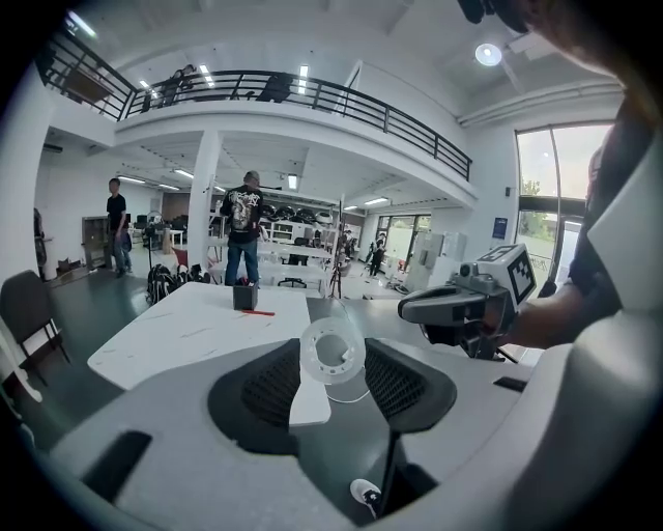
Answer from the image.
(1) How far apart, point to point, are the spot at <416, 171> and the spot at <259, 152>, in meters? Number only.
Solution: 3.26
(2) Please report the distance between the lens and the spot at <432, 175>. Measure in meters. Number only.
Solution: 2.44
(3) The spot at <189, 315> is how far from the camera, in meters? Number only.
Solution: 0.47
